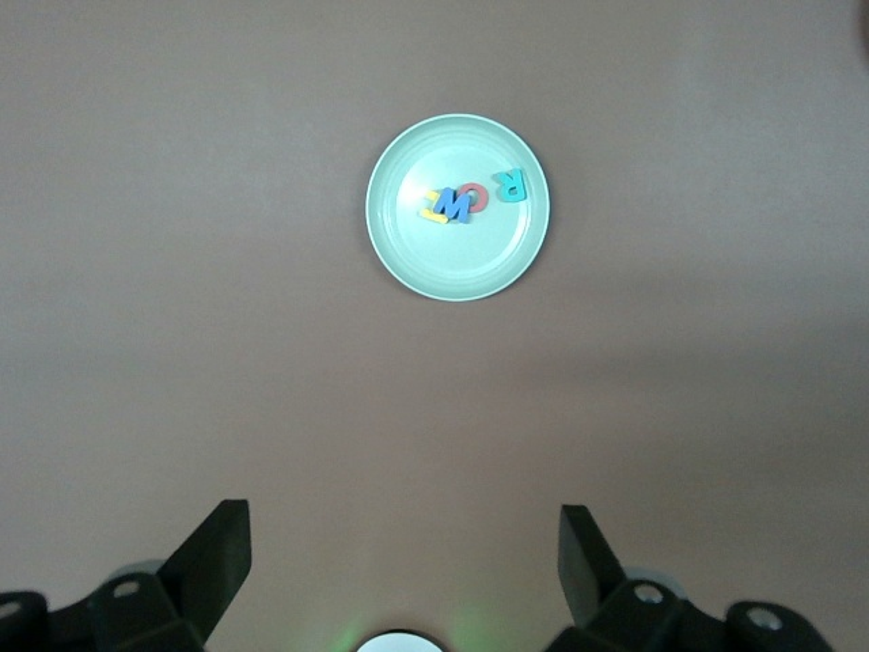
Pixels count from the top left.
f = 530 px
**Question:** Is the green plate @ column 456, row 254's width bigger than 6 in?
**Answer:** Yes.

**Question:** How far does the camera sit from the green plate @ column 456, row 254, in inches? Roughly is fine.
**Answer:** 24 in.

